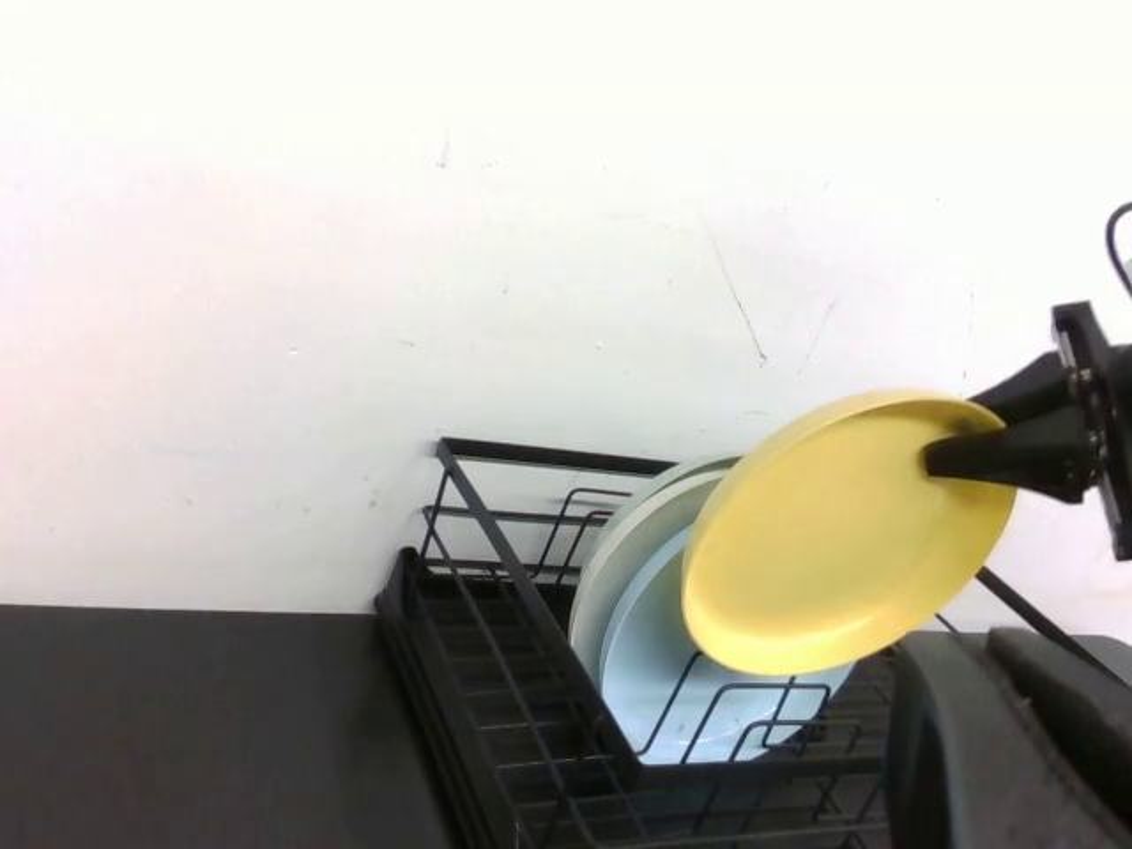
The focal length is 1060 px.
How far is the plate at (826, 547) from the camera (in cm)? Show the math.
True span ~ 15.8 cm
Edges: (682, 612), (948, 479)
Span in the image = sqrt((948 - 682)**2 + (612 - 479)**2) = 297 px
Distance from the camera = focal length * true span / span in the image = 1060 * 15.8 / 297 = 56.4 cm
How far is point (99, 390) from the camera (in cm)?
59.5
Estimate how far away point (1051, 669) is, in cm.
10.0
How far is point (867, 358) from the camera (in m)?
0.80
